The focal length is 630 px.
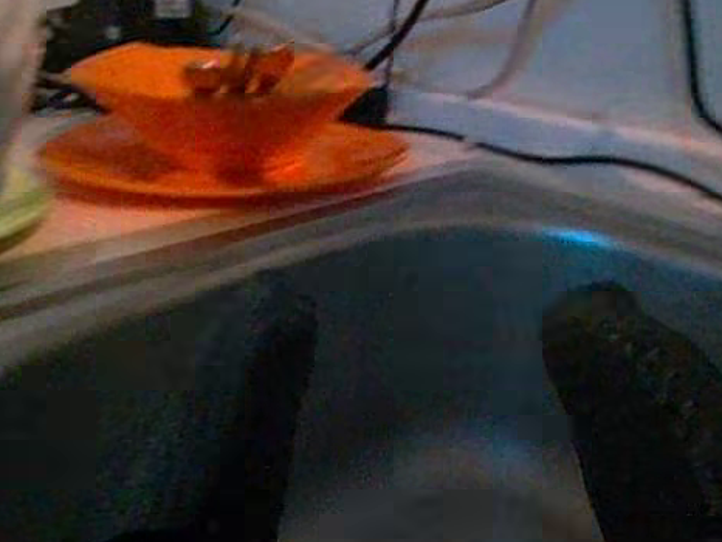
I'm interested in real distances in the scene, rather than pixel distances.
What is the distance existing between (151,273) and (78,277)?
2.9cm

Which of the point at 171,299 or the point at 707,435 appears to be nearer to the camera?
the point at 707,435

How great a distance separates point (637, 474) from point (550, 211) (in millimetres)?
298

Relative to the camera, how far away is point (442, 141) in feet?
1.531

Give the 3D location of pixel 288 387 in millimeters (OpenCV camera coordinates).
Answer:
(-10, 16, 84)

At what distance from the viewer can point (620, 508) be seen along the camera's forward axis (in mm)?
75

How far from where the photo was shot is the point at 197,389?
2.80 inches

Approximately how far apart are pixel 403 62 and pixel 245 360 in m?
0.466

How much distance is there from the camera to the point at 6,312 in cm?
23.7

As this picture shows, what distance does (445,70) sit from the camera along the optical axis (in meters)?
0.480

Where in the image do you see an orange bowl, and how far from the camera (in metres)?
(231,104), 0.326 metres

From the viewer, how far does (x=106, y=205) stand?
1.113 ft

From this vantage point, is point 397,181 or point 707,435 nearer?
point 707,435

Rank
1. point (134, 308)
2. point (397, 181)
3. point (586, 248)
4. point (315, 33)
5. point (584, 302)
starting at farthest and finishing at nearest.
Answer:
point (315, 33), point (397, 181), point (586, 248), point (134, 308), point (584, 302)

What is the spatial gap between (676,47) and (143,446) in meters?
0.386

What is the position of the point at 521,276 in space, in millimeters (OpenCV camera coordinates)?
(90, 3, 344)

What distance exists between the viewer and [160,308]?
0.846 ft

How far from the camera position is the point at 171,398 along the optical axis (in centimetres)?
7.1
